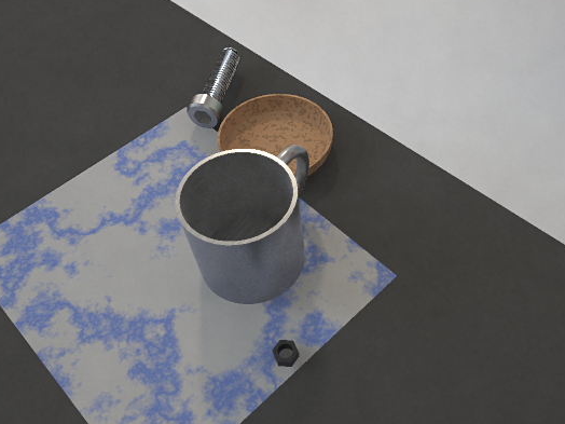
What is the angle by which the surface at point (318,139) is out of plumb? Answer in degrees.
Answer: 90
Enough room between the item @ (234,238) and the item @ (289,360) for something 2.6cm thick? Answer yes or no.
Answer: Yes
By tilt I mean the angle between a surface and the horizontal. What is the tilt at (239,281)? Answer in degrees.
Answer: 90
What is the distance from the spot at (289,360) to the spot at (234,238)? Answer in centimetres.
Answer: 11.4
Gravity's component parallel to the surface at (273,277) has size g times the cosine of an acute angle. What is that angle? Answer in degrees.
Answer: 0
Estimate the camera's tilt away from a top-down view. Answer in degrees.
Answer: 37
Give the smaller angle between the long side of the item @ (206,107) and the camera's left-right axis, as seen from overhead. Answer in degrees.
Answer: 75
